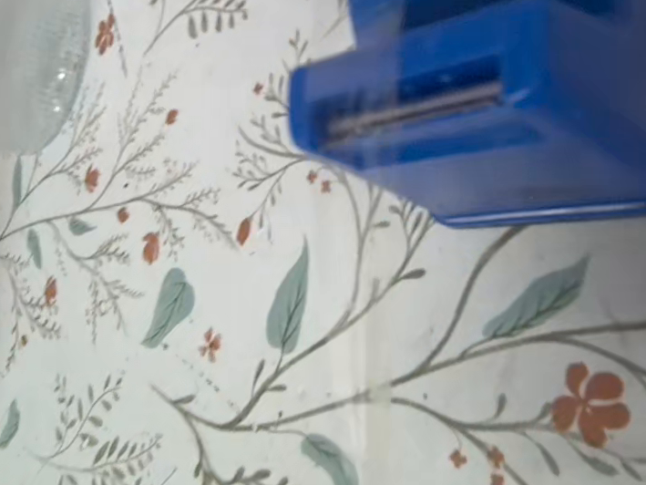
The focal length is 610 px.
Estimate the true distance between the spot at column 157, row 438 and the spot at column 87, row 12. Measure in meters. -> I get 0.187 m.
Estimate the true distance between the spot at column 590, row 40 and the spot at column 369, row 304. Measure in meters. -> I get 0.102 m.
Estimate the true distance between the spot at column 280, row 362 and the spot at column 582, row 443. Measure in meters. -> I get 0.092 m.
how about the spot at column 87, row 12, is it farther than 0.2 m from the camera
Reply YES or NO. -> YES
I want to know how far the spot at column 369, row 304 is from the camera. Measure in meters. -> The depth is 0.168 m.
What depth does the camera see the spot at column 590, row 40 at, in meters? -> It's roughly 0.076 m from the lens.
